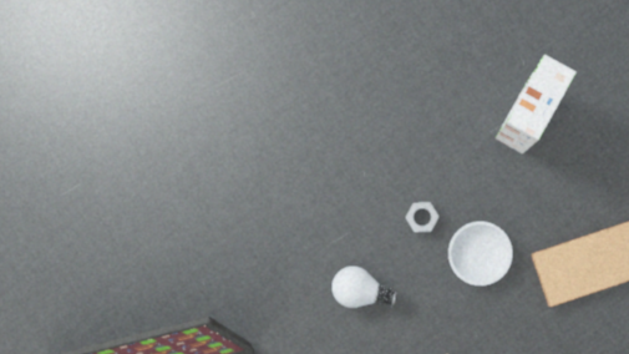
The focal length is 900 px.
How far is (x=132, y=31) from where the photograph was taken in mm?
1279

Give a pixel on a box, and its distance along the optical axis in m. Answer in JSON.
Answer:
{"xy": [592, 263], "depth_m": 1.161}

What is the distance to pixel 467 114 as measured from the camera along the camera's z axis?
121.6cm

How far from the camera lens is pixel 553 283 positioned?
116.5cm

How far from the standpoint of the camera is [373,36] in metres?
1.24

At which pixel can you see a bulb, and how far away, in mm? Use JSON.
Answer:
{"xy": [360, 288], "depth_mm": 1165}

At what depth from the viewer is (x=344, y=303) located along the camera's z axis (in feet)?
3.86

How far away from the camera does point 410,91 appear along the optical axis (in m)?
1.23

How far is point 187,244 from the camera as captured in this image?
1249mm

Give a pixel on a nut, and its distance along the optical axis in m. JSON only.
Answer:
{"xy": [430, 210], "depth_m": 1.192}

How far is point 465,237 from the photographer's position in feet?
3.92
